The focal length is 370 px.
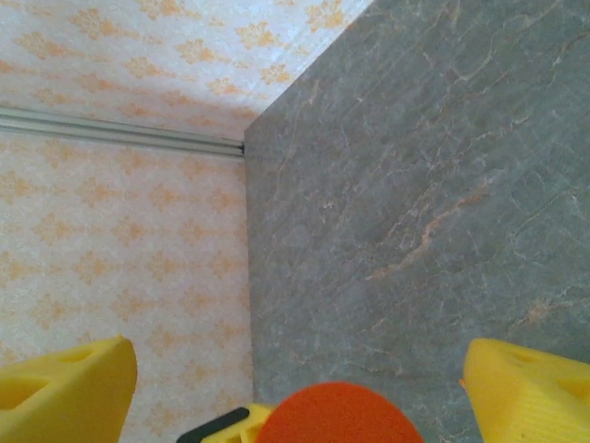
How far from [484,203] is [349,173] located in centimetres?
18.5

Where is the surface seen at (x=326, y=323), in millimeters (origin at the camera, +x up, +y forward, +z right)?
(-135, 486, 42)

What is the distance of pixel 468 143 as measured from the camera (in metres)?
0.308

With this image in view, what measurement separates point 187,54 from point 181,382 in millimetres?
589

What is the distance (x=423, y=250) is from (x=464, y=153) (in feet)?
0.317

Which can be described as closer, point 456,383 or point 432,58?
point 456,383

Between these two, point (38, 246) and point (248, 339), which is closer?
point (38, 246)

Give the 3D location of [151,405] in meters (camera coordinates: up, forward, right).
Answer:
(-0.342, 0.679, -0.268)

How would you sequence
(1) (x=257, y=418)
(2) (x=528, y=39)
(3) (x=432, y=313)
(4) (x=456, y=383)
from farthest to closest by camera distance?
(3) (x=432, y=313), (4) (x=456, y=383), (2) (x=528, y=39), (1) (x=257, y=418)

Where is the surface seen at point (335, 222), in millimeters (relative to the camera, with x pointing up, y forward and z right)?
(-1, 477, 52)

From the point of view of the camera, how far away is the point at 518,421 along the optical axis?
7.3 centimetres

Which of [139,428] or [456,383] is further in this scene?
[139,428]

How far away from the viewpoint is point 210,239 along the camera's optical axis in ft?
2.582

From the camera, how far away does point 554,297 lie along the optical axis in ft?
0.811

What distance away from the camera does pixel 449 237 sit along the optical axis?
32.3 cm

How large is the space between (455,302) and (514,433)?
0.261m

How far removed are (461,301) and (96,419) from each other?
0.979 feet

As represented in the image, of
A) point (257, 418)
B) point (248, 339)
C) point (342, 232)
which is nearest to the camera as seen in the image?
point (257, 418)

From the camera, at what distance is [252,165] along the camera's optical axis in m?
0.730

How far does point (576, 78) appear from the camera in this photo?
23.8cm

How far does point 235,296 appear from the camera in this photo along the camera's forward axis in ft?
2.599

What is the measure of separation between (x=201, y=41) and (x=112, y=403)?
0.497 meters

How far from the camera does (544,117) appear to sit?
255mm
